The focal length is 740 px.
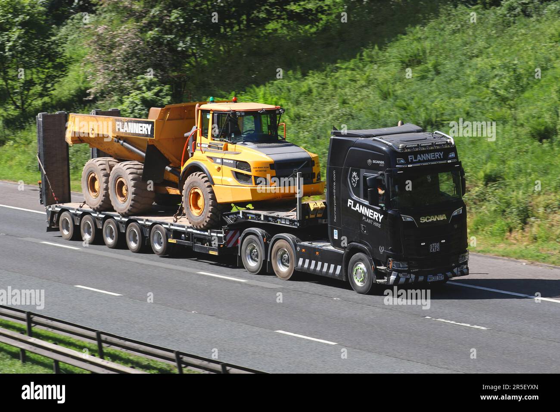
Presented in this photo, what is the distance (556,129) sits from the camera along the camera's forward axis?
23391 mm

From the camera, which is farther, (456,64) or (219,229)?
(456,64)

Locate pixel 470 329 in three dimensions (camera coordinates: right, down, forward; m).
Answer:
(3.35, 2.16, 13.04)

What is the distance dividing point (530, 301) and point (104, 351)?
8519mm

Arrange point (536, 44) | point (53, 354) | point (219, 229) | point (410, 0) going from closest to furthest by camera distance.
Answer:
1. point (53, 354)
2. point (219, 229)
3. point (536, 44)
4. point (410, 0)

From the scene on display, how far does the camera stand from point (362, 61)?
3198 cm

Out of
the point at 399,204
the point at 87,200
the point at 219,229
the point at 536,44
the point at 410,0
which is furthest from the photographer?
the point at 410,0

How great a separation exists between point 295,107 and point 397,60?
4.77m

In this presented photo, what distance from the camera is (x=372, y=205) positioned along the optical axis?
14.8 meters

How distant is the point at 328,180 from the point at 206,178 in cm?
325

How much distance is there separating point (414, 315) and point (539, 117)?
12.7m

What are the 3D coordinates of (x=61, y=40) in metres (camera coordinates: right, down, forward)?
(-11.32, -8.57, 38.44)

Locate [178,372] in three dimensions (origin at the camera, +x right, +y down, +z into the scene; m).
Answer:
(-1.32, 2.17, 9.67)

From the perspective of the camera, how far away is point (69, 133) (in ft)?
70.5

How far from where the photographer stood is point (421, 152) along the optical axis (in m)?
14.8

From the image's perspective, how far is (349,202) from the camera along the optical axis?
50.6ft

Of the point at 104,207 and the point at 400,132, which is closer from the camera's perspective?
the point at 400,132

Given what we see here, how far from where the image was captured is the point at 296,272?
16.8 meters

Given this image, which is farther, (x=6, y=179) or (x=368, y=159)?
(x=6, y=179)

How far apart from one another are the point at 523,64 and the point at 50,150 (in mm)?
16863

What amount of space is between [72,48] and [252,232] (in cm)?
3169

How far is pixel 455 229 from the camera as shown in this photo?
49.7ft

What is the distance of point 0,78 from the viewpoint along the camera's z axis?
37.8m
